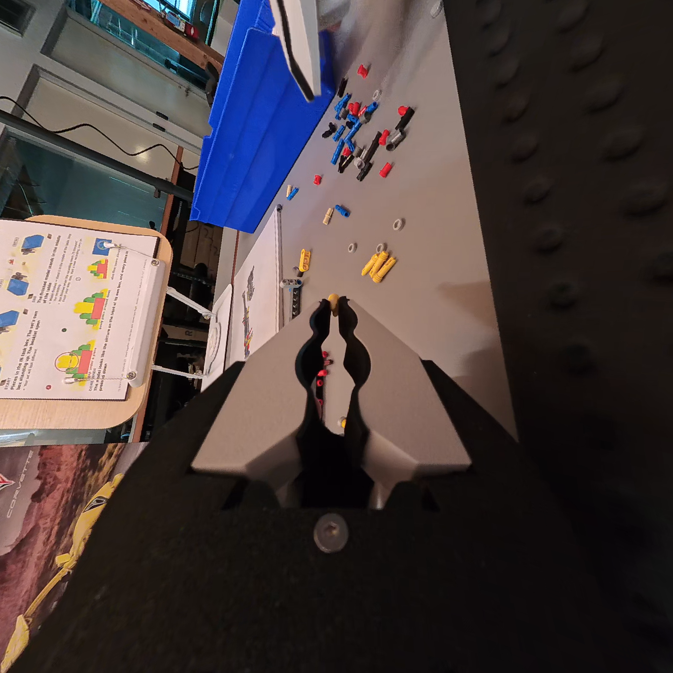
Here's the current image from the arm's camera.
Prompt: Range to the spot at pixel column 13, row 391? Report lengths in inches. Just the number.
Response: 15.7

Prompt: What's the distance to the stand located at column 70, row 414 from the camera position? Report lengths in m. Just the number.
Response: 0.407

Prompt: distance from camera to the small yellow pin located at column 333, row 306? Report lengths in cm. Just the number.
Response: 14.1

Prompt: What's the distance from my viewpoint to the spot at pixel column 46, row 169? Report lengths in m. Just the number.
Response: 3.376

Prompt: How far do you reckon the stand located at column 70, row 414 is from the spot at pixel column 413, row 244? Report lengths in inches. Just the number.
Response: 20.4

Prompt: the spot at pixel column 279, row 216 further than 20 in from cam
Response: No

